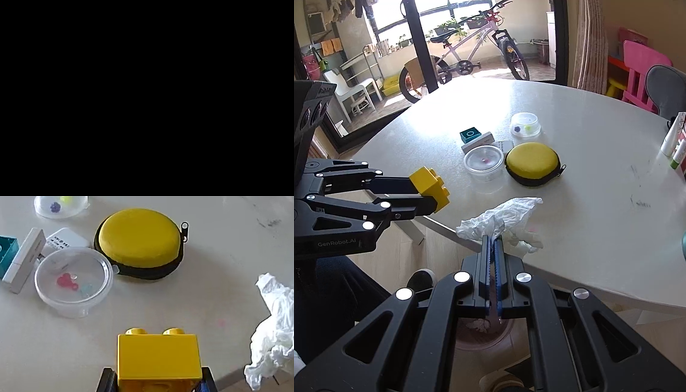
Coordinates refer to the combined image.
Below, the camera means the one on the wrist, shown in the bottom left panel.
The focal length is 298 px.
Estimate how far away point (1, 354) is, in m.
0.199
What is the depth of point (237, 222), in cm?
33.0
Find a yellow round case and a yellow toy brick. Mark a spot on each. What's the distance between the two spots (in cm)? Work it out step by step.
Yellow round case: at (138, 242), depth ≈ 24.4 cm
Yellow toy brick: at (157, 365), depth ≈ 11.0 cm
Difference across the image ≈ 7.7 cm
Depth difference = 24.4 - 11.0 = 13.4 cm
Total distance = √(difference across the image² + depth difference²) = √(7.7² + 13.4²) = 15.5 cm
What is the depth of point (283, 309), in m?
0.146
